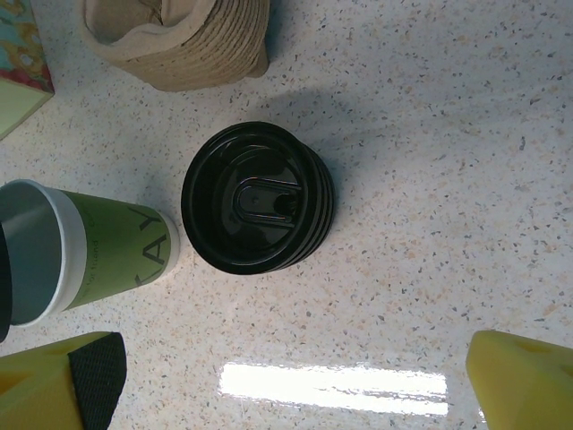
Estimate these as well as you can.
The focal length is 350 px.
Operator: If a tool sits on the right side of the cup @ <98, 261> in the camera's view and pushes it sideways, will the cup @ <98, 261> move away from the gripper?
A: no B: yes
Robot: B
Operator: If the items were numbered upward starting from the bottom of the picture, which of the carrier @ <179, 40> or the cup @ <98, 261> gets the smaller number?
A: the carrier B: the cup
Robot: B
Operator: If the photo were mistakenly rotated 180 degrees and then flipped top-to-bottom, which side of centre would the cup @ <98, 261> be on, right or left?
A: left B: right
Robot: B
